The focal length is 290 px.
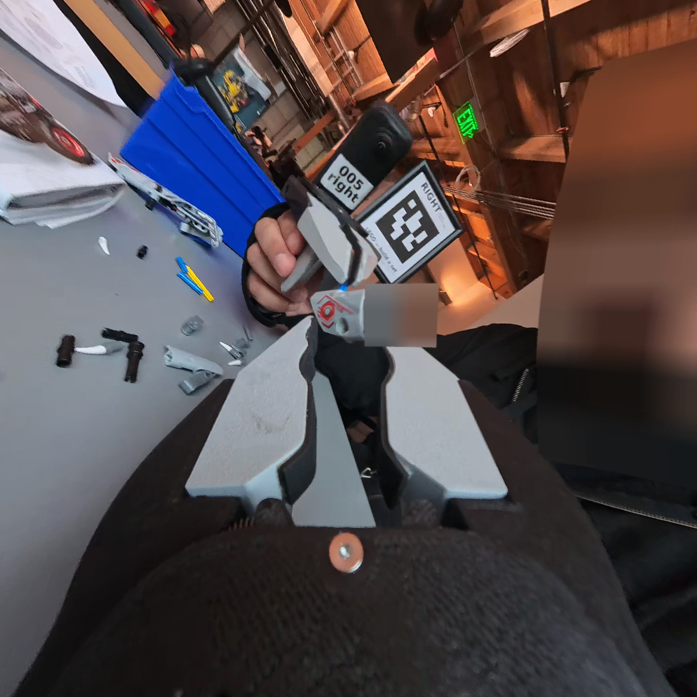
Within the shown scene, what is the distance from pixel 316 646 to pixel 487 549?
31 mm

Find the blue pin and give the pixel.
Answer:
(342,288)

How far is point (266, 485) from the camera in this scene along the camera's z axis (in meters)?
0.065

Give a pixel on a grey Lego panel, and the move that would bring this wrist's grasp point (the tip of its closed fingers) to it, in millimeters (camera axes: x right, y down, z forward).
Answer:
(335,313), offset (-6, -2, -13)

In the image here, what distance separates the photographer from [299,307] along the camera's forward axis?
0.978 feet

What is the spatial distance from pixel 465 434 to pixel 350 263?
0.112 meters

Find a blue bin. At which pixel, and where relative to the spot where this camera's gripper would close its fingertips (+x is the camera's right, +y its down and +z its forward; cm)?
(196, 162), offset (-17.7, -20.2, 18.9)

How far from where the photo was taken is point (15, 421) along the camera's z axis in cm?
10.0

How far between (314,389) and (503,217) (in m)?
5.343

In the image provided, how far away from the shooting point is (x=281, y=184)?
2994 millimetres

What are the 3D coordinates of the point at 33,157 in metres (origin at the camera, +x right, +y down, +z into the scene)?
(-0.173, -0.105, 0.161)

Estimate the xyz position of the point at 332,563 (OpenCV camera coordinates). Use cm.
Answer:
(-0.3, 3.6, 4.9)

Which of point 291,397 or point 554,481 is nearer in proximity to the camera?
point 554,481

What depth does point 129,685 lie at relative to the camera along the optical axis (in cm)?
3.7

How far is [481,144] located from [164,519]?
4.931m

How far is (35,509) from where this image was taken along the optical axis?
9.0 centimetres

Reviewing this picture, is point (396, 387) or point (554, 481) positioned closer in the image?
point (554, 481)

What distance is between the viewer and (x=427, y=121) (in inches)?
192.44

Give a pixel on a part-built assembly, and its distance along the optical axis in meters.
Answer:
(177, 211), 0.305 meters

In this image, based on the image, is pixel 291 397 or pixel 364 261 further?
pixel 364 261

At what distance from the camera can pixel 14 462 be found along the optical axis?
9.3 cm
